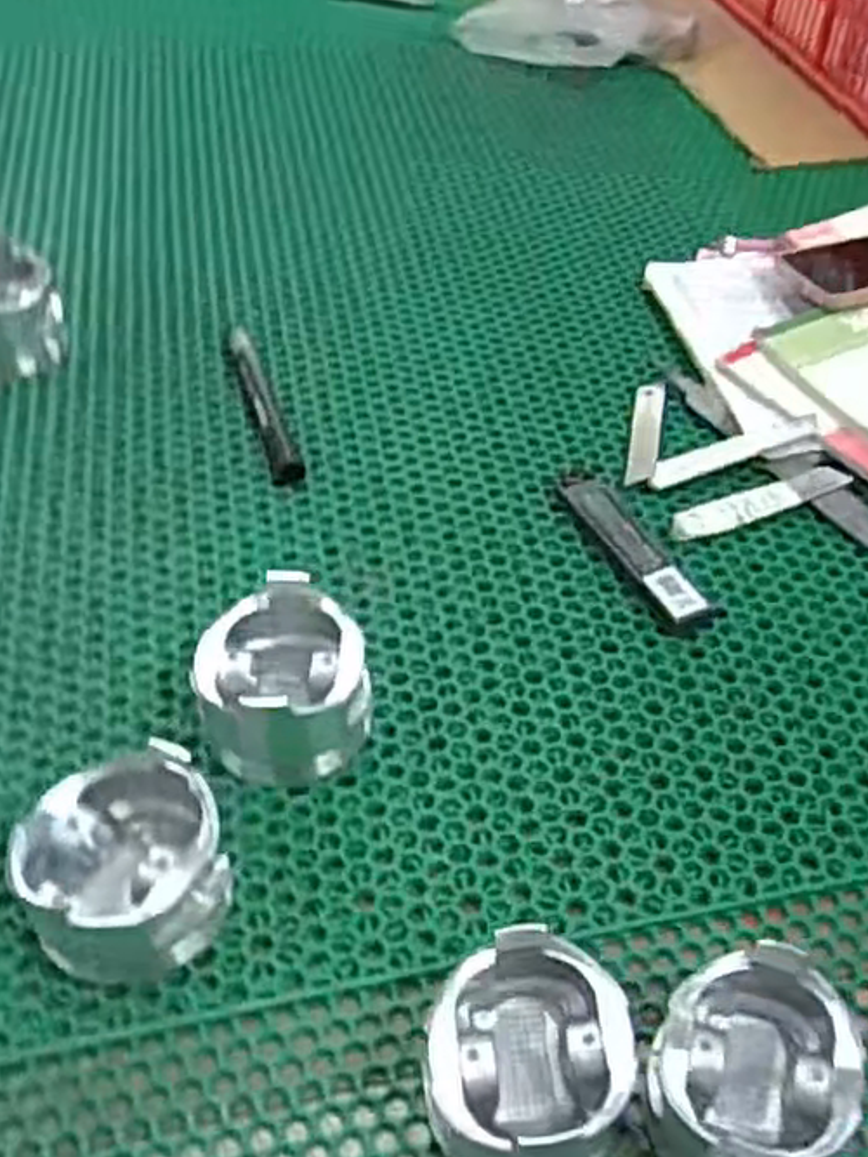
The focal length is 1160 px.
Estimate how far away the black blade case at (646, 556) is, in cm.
62.1
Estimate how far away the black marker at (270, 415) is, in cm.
67.2
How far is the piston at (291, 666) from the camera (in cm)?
51.4
